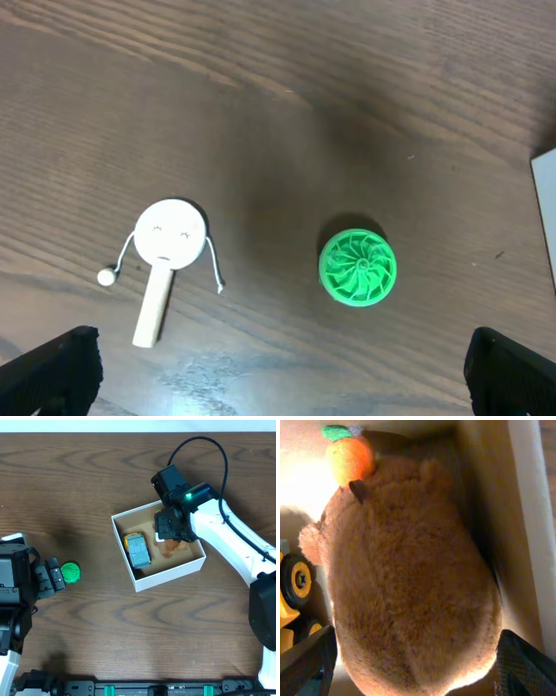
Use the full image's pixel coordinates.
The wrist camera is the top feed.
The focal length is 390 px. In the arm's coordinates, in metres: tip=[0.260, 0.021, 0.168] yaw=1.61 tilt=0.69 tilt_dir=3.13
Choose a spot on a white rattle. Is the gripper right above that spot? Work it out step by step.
White rattle: pixel (168, 255)
Going straight down, the gripper lands at: (264, 319)
Error right in the picture ~ -0.068 m
Error up in the picture ~ 0.044 m
Picture right, in the arm's axes = (cos(yaw), sin(yaw)) = (cos(1.61), sin(1.61)) = (-0.039, 0.999)
Picture up, in the arm's axes = (-sin(yaw), cos(yaw)) = (-0.999, -0.039)
Move = error right * picture right + error up * picture up = -0.068 * (-0.039, 0.999) + 0.044 * (-0.999, -0.039) = (-0.041, -0.070) m
New position = tip + move = (0.260, 0.021) + (-0.041, -0.070) = (0.219, -0.049) m
Distance to move = sqrt((-0.041)**2 + (-0.070)**2) = 0.081 m
Lined up (within 0.02 m)? 0.081 >= 0.02, so no
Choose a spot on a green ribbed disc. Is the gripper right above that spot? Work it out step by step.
Green ribbed disc: pixel (356, 265)
Going straight down, the gripper lands at: (264, 319)
Error right in the picture ~ 0.059 m
Error up in the picture ~ 0.037 m
Picture right, in the arm's axes = (cos(yaw), sin(yaw)) = (cos(1.61), sin(1.61)) = (-0.039, 0.999)
Picture up, in the arm's axes = (-sin(yaw), cos(yaw)) = (-0.999, -0.039)
Move = error right * picture right + error up * picture up = 0.059 * (-0.039, 0.999) + 0.037 * (-0.999, -0.039) = (-0.039, 0.057) m
New position = tip + move = (0.260, 0.021) + (-0.039, 0.057) = (0.221, 0.078) m
Distance to move = sqrt((-0.039)**2 + 0.057**2) = 0.069 m
Lined up (within 0.02 m)? 0.069 >= 0.02, so no
